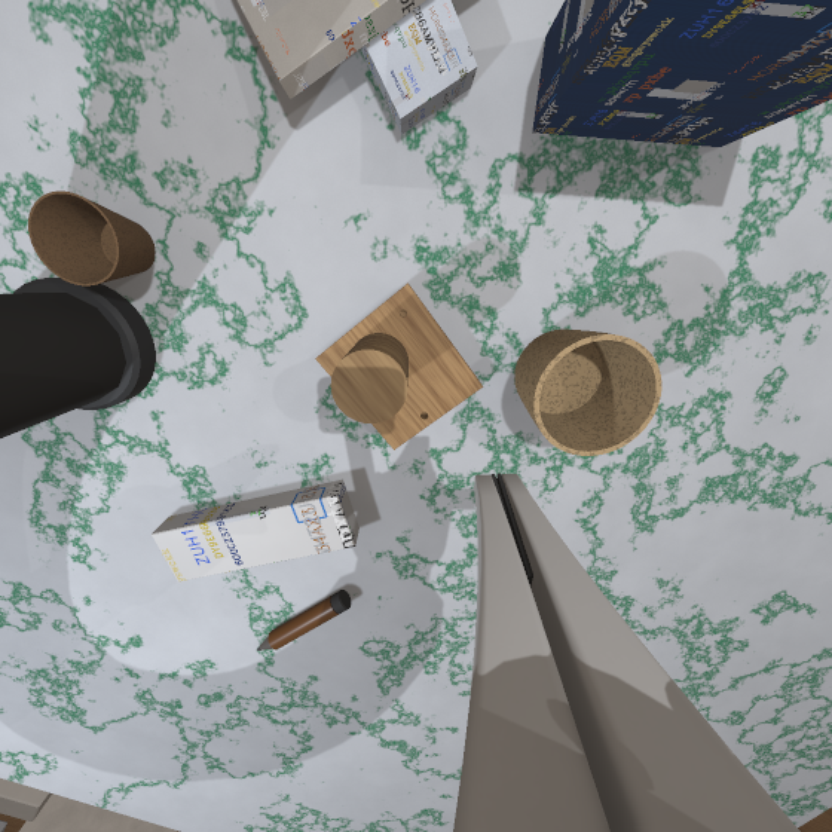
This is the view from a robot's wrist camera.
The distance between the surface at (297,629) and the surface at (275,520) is 12.3 cm.
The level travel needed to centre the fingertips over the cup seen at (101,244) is 22.6 cm.
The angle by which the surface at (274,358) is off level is 0°.
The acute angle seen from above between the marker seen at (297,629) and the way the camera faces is 56°.
